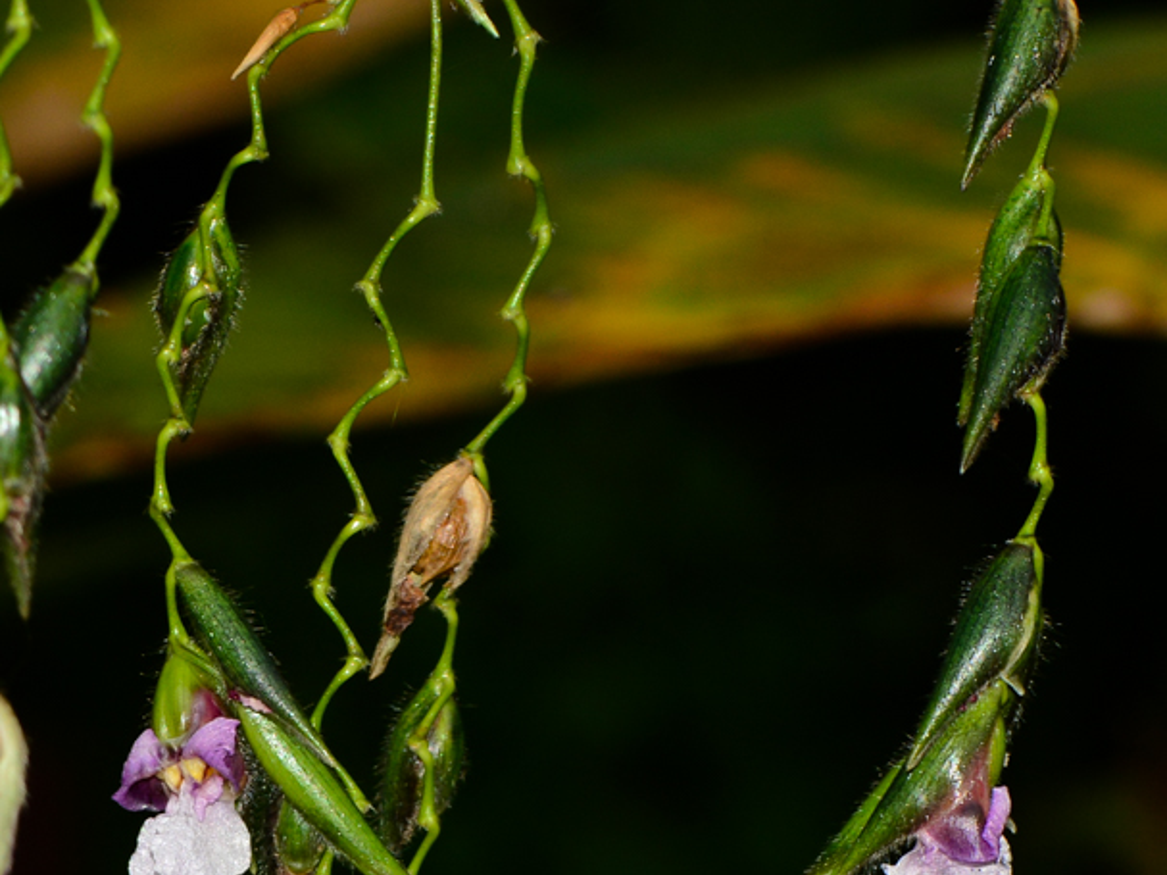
> How far is the purple and white flower at pixel 185,827 from me, looking through this camera, in m?
0.192 m
> What's the real length of the dried brown seed pod at pixel 435,547, longest dimension, in m?
0.014 m
> So how far away from us is the dried brown seed pod at pixel 435,547 in this picture, in m?
0.204 m
